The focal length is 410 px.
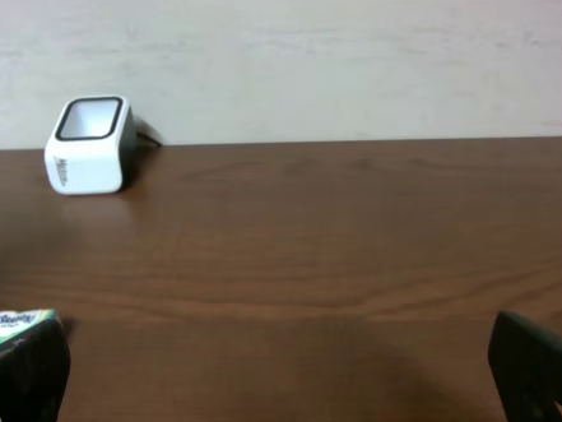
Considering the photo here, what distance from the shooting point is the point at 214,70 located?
54.8 cm

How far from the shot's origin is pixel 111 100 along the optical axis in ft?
1.709

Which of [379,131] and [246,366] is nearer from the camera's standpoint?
[246,366]

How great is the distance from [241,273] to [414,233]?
0.173 meters

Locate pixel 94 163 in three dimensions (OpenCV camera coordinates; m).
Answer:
(-0.214, -0.054, 0.467)

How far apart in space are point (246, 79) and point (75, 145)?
0.232 metres

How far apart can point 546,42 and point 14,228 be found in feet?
2.191

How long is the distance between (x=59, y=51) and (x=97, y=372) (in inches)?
17.58

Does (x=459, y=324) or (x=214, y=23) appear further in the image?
(x=214, y=23)

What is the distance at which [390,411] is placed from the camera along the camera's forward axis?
253mm

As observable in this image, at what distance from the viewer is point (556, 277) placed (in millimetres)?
347

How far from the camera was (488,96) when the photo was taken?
0.558 m

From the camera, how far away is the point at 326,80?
552 mm

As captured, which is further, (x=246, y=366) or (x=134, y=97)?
(x=134, y=97)

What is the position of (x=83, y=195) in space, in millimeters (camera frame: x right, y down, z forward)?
(-239, -18, 493)

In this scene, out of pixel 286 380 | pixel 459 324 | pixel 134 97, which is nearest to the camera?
pixel 286 380

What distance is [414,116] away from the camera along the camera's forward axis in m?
0.575

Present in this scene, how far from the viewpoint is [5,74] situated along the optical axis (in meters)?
0.557

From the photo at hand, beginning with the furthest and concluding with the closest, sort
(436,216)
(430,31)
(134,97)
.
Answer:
(134,97) > (430,31) > (436,216)

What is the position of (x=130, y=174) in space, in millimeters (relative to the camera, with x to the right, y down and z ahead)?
(-196, -48, 533)

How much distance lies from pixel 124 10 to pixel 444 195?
0.449 meters

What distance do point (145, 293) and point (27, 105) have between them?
40.8cm

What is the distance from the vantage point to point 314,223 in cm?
42.6
